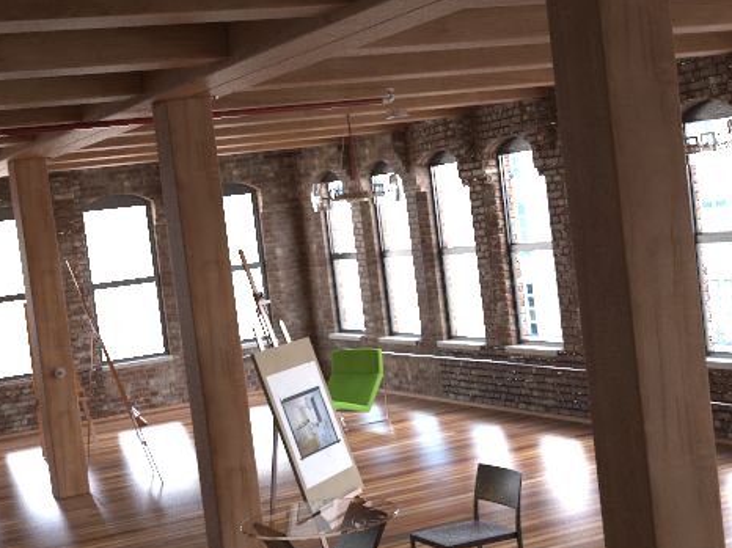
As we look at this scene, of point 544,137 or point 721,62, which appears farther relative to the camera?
point 544,137

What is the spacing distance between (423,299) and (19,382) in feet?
17.1

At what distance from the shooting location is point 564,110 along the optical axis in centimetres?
473

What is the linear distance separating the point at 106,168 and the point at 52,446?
233 inches

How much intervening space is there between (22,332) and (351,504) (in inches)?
460

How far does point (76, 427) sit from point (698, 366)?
29.1 ft

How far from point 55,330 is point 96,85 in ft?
15.5

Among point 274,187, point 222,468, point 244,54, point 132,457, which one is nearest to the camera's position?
point 244,54

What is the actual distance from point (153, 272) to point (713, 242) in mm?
8651

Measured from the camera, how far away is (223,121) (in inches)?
461

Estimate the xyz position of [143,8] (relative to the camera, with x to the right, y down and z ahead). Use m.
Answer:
(-0.85, -1.02, 5.35)

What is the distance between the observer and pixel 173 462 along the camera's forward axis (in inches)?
544

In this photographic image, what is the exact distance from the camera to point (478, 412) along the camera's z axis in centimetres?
1475

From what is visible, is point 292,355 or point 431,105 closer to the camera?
point 292,355

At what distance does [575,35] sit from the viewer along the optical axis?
15.2ft

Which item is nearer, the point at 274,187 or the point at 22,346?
the point at 22,346

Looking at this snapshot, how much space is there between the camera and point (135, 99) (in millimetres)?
8560

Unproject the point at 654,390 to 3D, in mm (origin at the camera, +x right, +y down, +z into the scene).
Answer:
(946, 382, 4579)

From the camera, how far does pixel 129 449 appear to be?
49.1ft

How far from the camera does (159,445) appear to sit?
15.1 m

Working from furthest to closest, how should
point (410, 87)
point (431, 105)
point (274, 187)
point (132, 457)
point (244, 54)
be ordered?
point (274, 187) → point (132, 457) → point (431, 105) → point (410, 87) → point (244, 54)

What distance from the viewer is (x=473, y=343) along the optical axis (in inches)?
599

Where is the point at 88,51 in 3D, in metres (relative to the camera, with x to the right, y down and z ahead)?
(-1.34, -1.08, 6.74)
